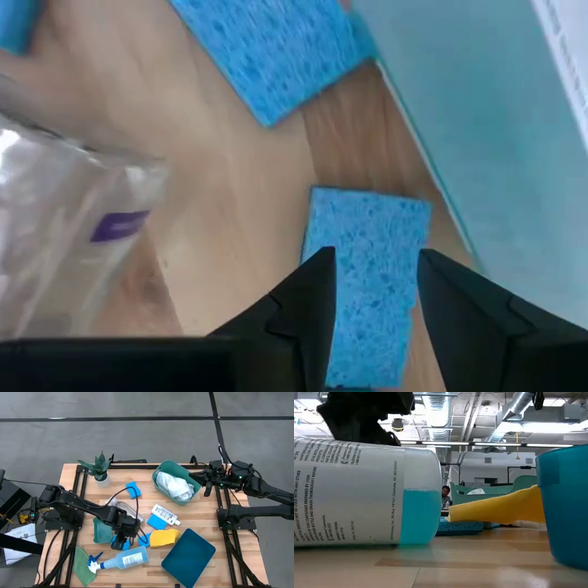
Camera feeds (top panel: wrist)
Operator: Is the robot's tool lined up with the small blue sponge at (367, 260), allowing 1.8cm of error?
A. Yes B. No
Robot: B
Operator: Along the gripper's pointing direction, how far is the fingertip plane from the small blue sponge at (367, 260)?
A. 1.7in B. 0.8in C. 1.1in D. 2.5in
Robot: D
